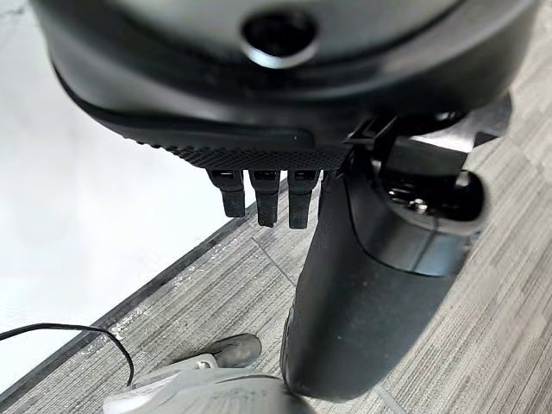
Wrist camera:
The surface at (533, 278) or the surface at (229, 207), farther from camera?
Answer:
the surface at (533, 278)
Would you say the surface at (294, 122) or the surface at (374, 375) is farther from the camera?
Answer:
the surface at (374, 375)
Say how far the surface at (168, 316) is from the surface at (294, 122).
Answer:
0.588 m
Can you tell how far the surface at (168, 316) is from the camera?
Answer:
0.534 m
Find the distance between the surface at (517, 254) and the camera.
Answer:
0.738 m
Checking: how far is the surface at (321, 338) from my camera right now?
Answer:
0.077 m
